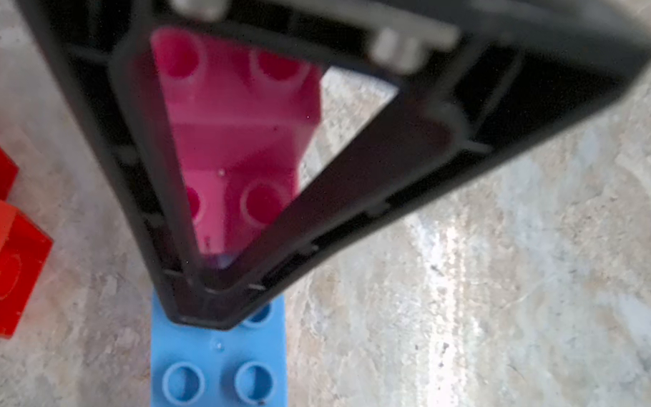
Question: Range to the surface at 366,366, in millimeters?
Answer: approximately 150 mm

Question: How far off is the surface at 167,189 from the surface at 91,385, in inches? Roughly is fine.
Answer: approximately 4 in

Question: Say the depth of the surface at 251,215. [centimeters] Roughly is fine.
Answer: approximately 10 cm

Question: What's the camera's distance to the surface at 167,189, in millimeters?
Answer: approximately 64 mm

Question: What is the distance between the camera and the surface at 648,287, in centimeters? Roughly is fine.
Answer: approximately 18 cm

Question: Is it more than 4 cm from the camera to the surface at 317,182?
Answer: yes

